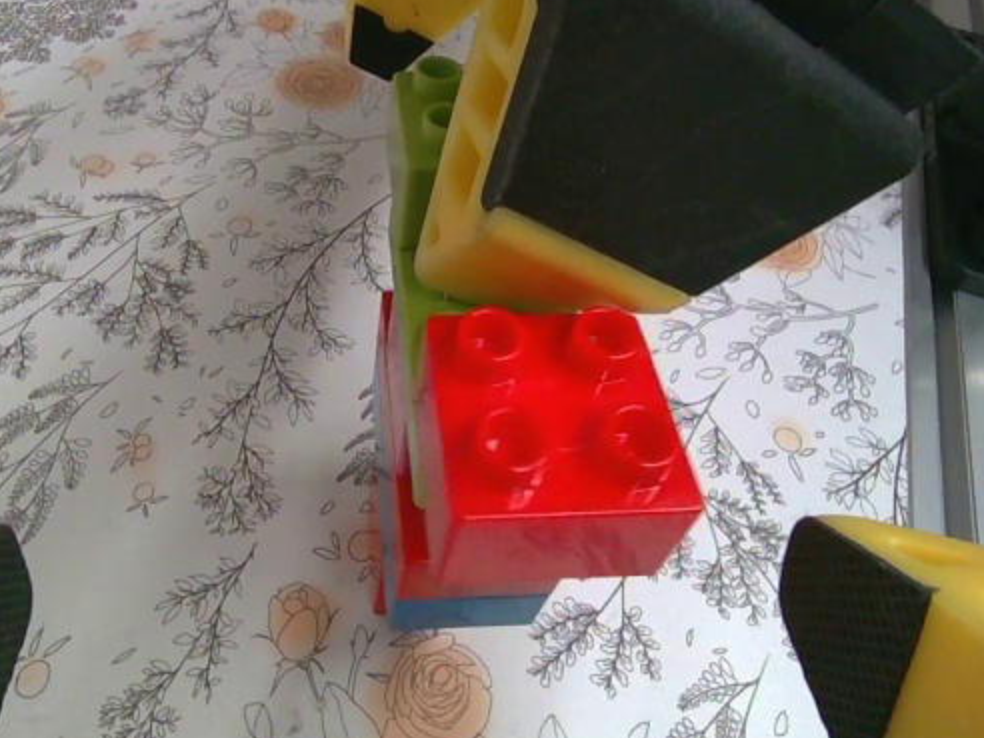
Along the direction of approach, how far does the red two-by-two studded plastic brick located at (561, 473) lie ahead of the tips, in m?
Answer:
0.007 meters
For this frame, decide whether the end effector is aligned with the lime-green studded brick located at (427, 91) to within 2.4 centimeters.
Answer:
no
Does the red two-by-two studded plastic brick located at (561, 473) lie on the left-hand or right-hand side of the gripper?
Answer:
right
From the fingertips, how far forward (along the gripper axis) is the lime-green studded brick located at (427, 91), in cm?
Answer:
7.7 centimeters
